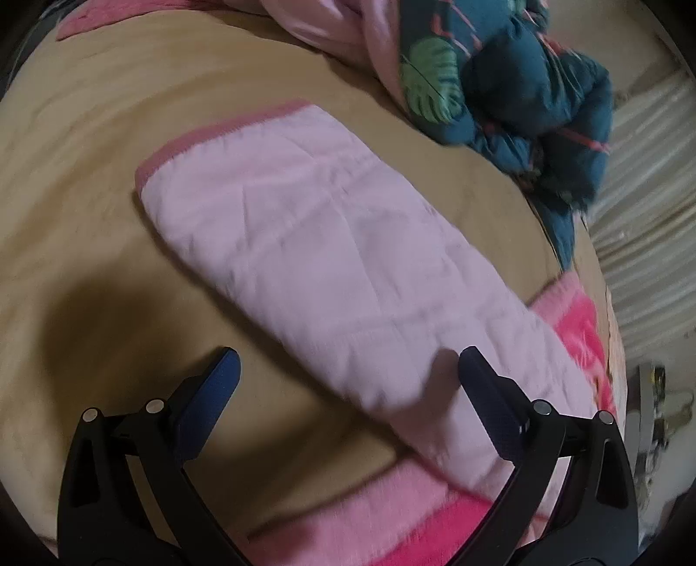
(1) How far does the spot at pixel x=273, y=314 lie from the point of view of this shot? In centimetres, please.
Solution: It's 11cm away.
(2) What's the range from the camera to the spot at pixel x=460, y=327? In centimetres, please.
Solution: Looks like 14cm.
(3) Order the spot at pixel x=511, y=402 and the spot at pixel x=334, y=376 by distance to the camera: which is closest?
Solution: Should be the spot at pixel x=511, y=402.
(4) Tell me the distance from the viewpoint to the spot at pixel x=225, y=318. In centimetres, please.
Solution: I'd estimate 12cm.
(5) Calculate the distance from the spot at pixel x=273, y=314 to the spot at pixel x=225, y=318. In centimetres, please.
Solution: Approximately 3cm.
